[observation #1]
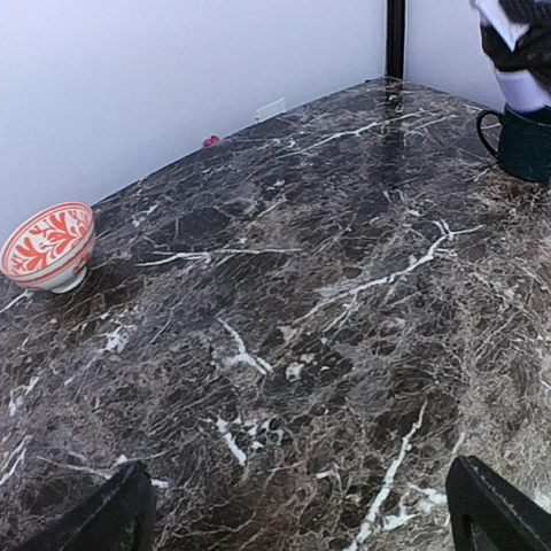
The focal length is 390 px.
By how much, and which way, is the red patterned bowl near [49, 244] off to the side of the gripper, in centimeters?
27.9cm left
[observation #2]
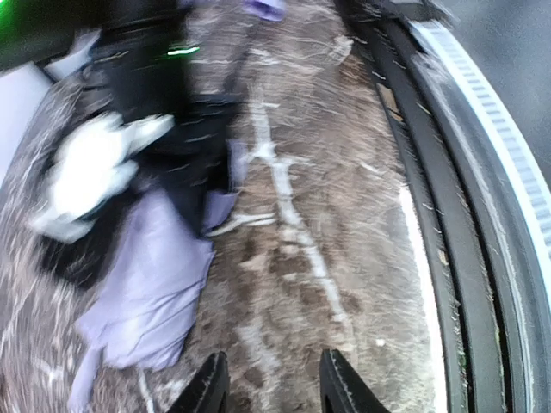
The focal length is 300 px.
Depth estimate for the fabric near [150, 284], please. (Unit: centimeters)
17.1cm
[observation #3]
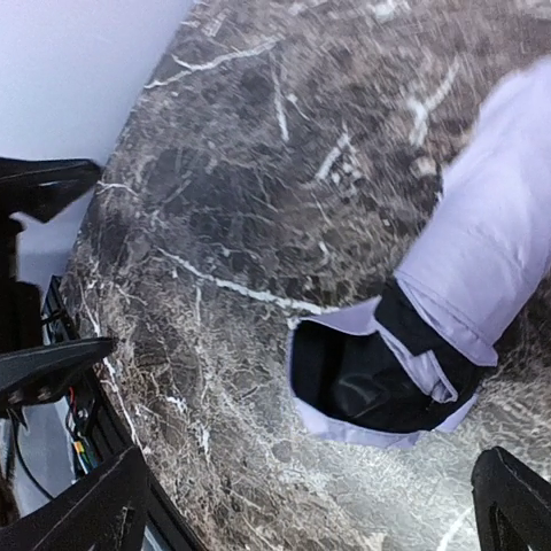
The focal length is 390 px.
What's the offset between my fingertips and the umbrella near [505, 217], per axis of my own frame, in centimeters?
7.0cm right, 5.1cm up and 6.3cm forward
